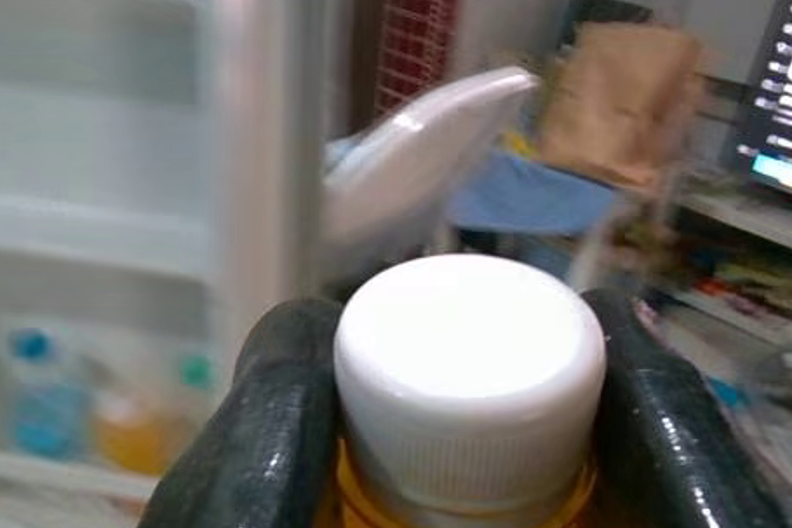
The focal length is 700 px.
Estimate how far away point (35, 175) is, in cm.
59.4
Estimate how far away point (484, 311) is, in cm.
7.5
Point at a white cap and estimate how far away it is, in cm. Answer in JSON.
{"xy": [469, 368], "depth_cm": 6.8}
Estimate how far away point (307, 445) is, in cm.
6.5
